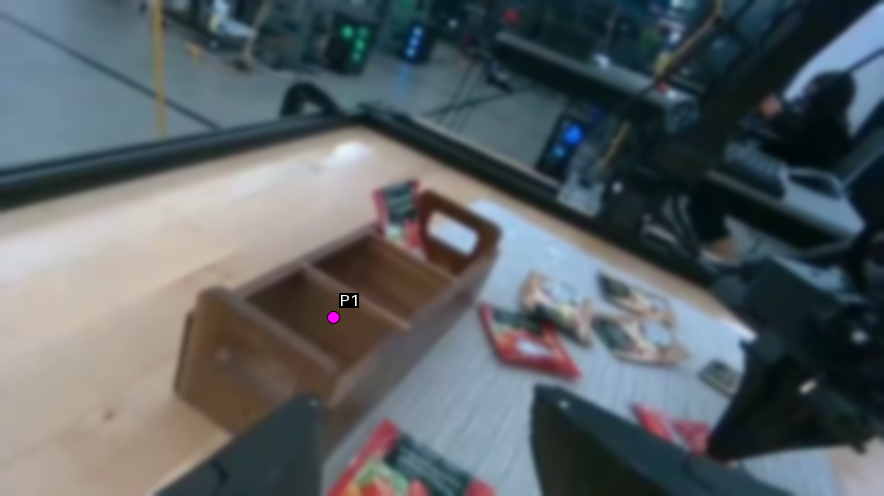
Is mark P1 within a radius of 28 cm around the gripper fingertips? yes
